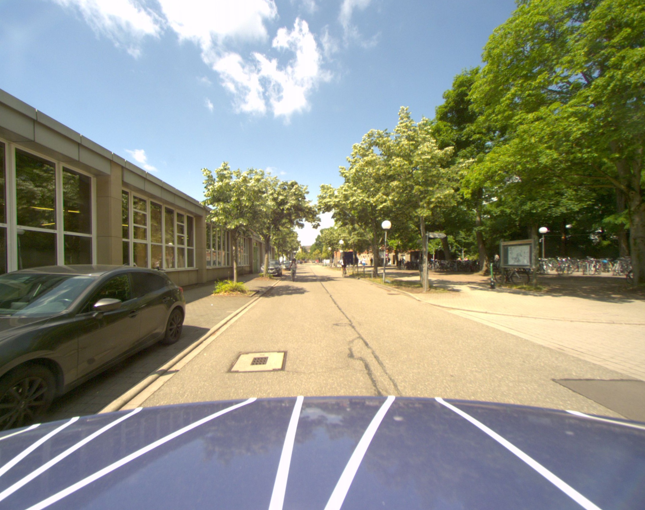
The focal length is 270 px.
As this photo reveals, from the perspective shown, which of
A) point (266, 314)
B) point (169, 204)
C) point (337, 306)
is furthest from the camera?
point (169, 204)

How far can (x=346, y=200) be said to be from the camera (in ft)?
63.4

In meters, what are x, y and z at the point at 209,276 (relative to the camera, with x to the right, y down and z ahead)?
(-7.61, 1.42, 17.34)

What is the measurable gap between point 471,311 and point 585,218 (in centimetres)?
4194

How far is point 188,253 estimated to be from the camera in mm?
15148

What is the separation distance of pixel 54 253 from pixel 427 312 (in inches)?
434

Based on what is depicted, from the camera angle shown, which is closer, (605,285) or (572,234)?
(605,285)

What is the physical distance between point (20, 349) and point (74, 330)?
0.54 metres

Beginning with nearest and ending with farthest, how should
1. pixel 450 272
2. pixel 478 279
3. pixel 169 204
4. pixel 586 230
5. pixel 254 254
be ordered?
pixel 169 204, pixel 478 279, pixel 450 272, pixel 254 254, pixel 586 230

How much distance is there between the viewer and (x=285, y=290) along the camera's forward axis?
15.2 meters

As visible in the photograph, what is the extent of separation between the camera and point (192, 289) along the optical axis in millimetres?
14438

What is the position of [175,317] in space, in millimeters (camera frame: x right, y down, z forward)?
(-2857, 1202, 4930)

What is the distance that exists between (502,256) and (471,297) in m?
3.71

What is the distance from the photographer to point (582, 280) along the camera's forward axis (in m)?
17.4

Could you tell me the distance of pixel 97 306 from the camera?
14.0 feet

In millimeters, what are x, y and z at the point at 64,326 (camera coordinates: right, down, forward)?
(-2781, 767, 2643)

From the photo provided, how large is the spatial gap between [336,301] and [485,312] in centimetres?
499

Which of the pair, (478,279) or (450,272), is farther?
(450,272)

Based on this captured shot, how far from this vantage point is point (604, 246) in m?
37.1

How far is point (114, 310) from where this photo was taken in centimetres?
356

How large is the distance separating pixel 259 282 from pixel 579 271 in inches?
1006

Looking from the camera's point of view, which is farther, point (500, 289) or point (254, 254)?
point (254, 254)

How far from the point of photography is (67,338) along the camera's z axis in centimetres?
258
